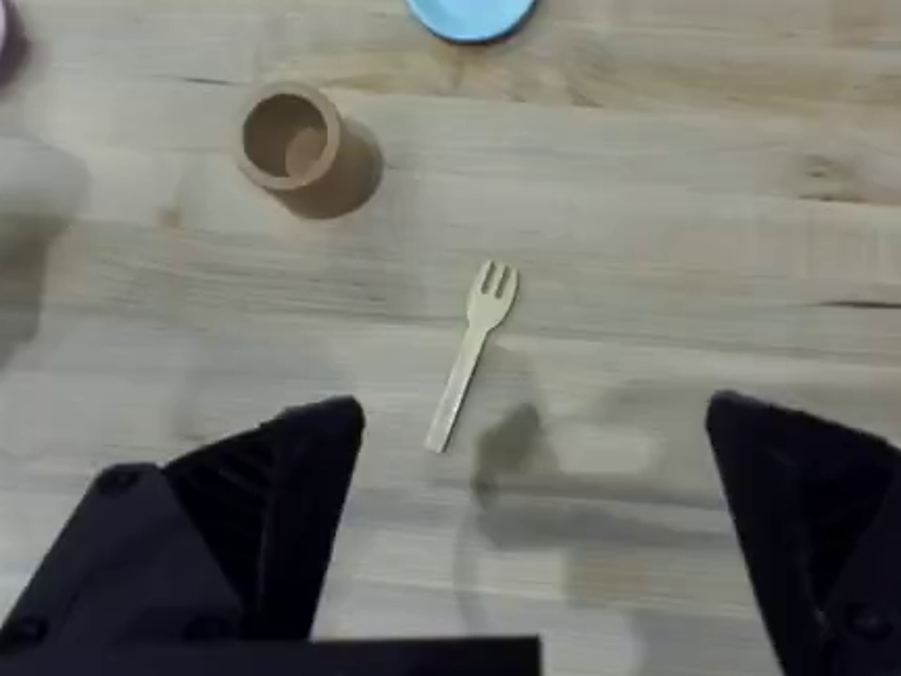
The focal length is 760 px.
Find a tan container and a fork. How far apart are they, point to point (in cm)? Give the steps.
Tan container: at (307, 153), depth ≈ 42.9 cm
Fork: at (493, 293), depth ≈ 43.4 cm
Gap in the image plane ≈ 13.0 cm
Depth gap = 43.4 − 42.9 = 0.5 cm
Distance = √(gap in the image plane² + depth gap²) = √(13.0² + 0.5²) = 13.0 cm
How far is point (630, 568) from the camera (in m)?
0.421
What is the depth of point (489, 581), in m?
0.424
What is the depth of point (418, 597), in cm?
42.5
